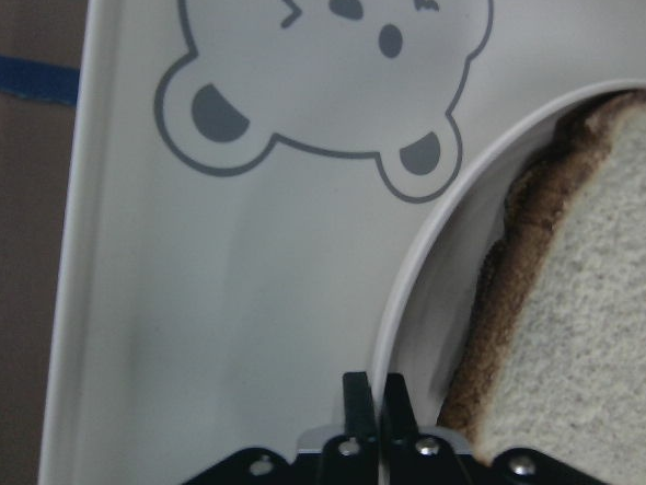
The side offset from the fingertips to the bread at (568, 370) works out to 6.3 centimetres to the right.
